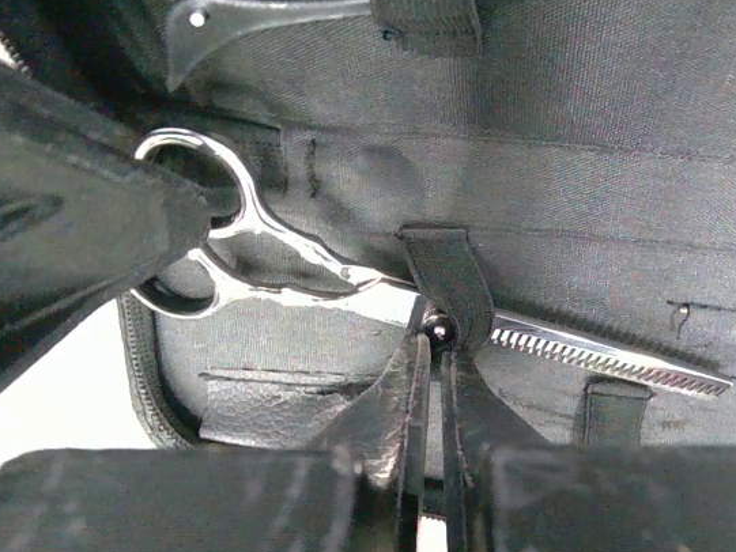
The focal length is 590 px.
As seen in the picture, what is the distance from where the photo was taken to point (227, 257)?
15.2 cm

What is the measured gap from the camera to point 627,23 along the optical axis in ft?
0.36

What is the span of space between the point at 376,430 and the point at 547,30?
83 mm

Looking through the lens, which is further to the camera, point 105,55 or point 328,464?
point 105,55

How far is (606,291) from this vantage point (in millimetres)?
135

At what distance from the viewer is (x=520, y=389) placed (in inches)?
5.89

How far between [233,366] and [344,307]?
3.9cm

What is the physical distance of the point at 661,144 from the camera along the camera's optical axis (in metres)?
0.12

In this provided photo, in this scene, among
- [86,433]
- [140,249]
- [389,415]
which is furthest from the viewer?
[86,433]

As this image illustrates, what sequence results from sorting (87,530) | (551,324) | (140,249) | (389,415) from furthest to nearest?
(551,324) > (140,249) > (389,415) > (87,530)

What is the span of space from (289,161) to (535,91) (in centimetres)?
5.7

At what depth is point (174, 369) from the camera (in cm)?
17.2

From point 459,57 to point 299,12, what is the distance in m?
0.04

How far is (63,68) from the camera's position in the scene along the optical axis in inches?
5.18

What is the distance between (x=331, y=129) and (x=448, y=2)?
0.05m

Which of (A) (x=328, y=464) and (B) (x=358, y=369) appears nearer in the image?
(A) (x=328, y=464)

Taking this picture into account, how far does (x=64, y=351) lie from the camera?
18.6 cm

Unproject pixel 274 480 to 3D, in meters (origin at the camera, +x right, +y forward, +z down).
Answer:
(-0.005, 0.034, 0.012)

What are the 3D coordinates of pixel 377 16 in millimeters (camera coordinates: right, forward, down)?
(2, 96, -41)

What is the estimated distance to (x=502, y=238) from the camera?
0.14m

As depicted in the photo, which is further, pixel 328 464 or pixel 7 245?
pixel 7 245

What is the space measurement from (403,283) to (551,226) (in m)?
0.04

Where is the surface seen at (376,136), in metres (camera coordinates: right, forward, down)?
(0.002, 0.132, -0.031)
